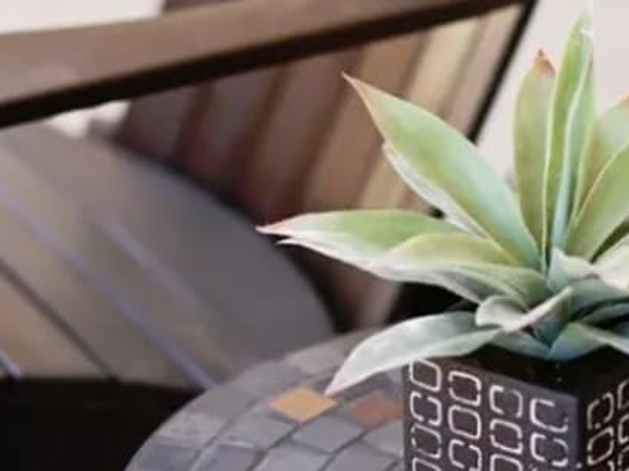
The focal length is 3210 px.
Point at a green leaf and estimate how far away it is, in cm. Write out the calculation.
Position in the image: (567, 132)
Opposite edges: (545, 254), (586, 14)
Apparent size = sqrt((586 - 545)^2 + (254 - 14)^2) = 243 px
Physical size ≈ 12.1 cm
Depth = focal length * physical size / apparent size = 3210 * 12.1 / 243 = 159.8 cm
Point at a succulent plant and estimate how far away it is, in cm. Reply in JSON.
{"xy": [561, 230], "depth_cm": 157.0}
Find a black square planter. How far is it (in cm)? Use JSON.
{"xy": [547, 454], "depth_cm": 155.1}
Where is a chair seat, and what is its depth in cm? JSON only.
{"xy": [115, 269], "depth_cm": 227.9}
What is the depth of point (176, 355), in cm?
213.1
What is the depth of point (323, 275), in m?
2.285
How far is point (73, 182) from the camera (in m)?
2.457
